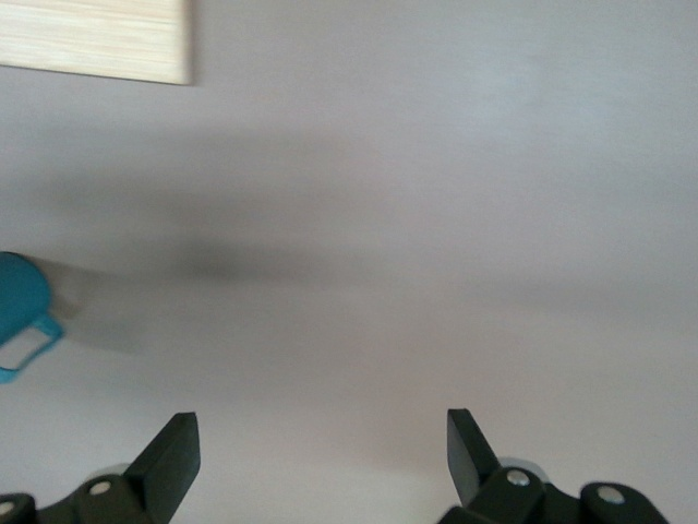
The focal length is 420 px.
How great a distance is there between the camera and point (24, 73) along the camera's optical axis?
0.332 meters

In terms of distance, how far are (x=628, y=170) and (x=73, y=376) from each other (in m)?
0.558

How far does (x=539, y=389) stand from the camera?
42.2cm

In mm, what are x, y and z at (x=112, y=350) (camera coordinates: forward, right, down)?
(420, -239, 87)

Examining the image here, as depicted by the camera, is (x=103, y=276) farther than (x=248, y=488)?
No

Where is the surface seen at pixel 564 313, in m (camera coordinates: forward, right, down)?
(0.394, 0.199, 0.047)

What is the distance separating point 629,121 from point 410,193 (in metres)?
0.184

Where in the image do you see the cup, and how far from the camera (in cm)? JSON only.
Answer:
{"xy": [20, 311], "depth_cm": 35.3}

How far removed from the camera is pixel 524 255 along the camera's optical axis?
0.376 m

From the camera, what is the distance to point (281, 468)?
0.463m

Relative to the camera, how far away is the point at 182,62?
0.323 meters

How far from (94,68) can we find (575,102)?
1.239 feet

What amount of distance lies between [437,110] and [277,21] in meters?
0.141

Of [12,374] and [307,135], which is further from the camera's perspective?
[12,374]

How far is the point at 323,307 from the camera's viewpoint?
39.8 cm

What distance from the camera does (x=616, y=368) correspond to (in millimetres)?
412

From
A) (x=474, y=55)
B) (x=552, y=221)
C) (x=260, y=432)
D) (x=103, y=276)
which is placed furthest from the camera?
(x=260, y=432)

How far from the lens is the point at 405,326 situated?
1.319 ft
